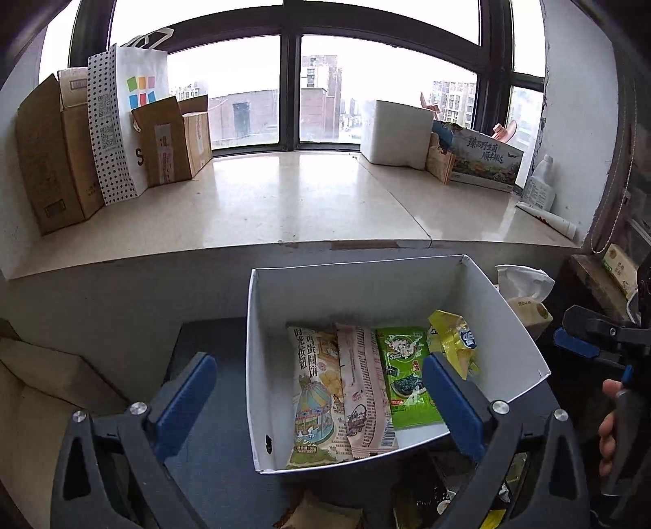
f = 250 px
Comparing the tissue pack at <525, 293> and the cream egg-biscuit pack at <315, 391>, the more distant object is the tissue pack.
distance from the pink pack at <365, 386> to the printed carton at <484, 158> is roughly 67.2 centimetres
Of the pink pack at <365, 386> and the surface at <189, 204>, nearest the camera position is the pink pack at <365, 386>.
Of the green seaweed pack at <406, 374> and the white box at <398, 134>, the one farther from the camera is the white box.
